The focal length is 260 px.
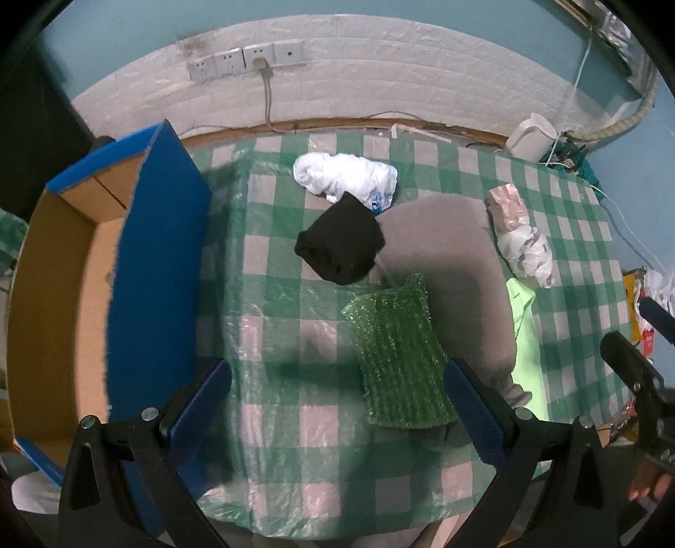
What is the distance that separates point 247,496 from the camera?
15.3cm

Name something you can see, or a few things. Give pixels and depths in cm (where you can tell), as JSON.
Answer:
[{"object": "rolled black cloth", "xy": [341, 240], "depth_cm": 18.7}, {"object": "open cardboard box", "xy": [55, 304]}, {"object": "crumpled white plastic bag", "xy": [341, 175], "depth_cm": 20.8}, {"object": "green bubble-wrap pouch", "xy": [398, 358], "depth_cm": 17.6}, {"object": "grey fleece garment", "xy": [447, 270], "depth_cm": 18.1}]

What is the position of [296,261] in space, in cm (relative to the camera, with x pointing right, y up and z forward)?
(-3.4, 1.9, 22.1)

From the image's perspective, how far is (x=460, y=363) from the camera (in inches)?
3.66

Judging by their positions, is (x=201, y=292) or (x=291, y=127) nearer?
(x=201, y=292)

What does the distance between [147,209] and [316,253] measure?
13.1 centimetres

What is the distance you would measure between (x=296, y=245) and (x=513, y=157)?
0.33 m

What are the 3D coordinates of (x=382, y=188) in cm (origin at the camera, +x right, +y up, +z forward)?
(4.2, 8.5, 21.7)

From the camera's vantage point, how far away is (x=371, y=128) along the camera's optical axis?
2.521 ft

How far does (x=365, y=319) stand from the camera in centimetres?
19.7

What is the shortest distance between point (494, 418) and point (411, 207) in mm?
199

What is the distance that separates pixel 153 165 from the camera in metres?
0.14

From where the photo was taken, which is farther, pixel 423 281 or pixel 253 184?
pixel 253 184

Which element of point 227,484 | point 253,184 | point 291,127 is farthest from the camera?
point 291,127

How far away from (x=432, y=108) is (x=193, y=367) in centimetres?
95.2

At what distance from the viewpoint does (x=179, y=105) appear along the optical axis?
22.56 inches

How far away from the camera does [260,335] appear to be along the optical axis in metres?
0.20

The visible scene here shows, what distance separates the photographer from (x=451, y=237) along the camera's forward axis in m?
0.19
